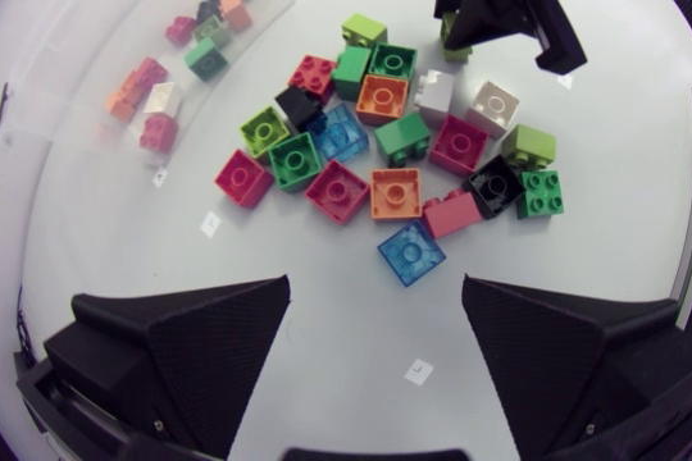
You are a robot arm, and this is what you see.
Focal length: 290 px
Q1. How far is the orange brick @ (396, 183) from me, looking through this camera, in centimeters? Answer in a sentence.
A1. The distance from the camera to the orange brick @ (396, 183) is 18.3 centimeters.

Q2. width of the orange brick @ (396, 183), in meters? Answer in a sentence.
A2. The orange brick @ (396, 183) is approximately 0.032 meters in width.

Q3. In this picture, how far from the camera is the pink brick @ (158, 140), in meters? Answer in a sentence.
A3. The pink brick @ (158, 140) has a depth from the camera of 0.197 meters.

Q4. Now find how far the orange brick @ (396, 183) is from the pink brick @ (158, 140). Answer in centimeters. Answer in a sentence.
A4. The direct distance between the pink brick @ (158, 140) and the orange brick @ (396, 183) works out to 20.7 centimeters.

